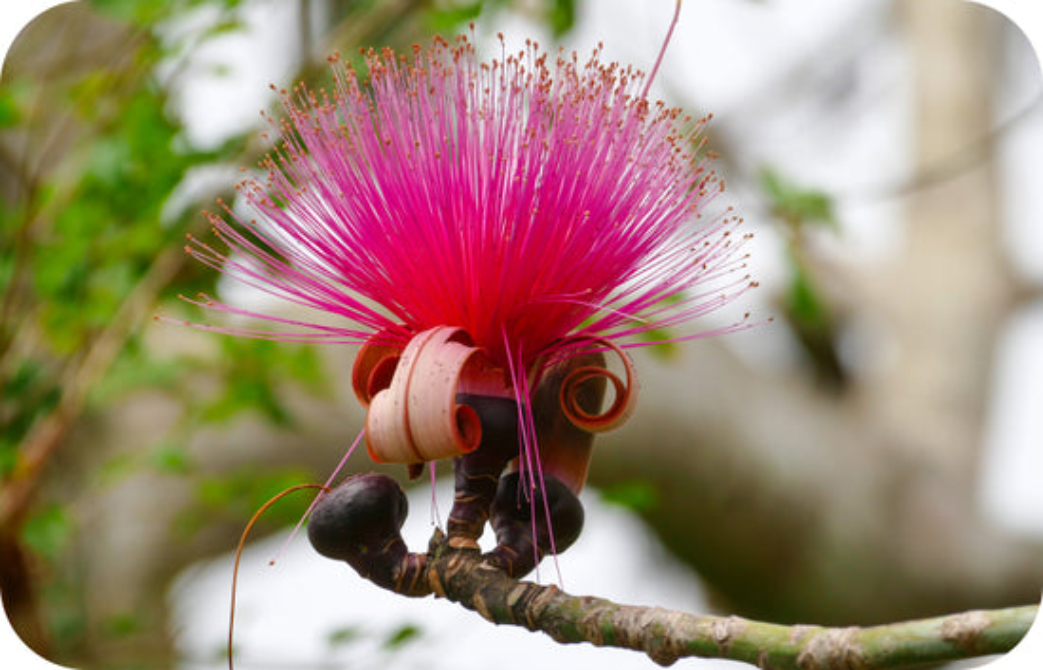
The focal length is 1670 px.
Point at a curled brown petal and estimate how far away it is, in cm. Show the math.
Pixel: (425, 401)
Edge pixels: (395, 462), (461, 329)
Size in the image = √((461 - 395)² + (462 - 329)²) = 148 px
True size ≈ 2.9 cm
Depth = focal length · true size / size in the image = 1670 · 2.9 / 148 = 32.7 cm
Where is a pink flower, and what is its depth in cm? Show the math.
Pixel: (482, 213)
Edge pixels: (209, 217), (736, 221)
Size in the image = √((736 - 209)² + (221 - 217)²) = 527 px
True size ≈ 11.0 cm
Depth = focal length · true size / size in the image = 1670 · 11.0 / 527 = 34.9 cm
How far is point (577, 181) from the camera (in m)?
0.342
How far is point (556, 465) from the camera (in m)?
0.351
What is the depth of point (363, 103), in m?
0.351
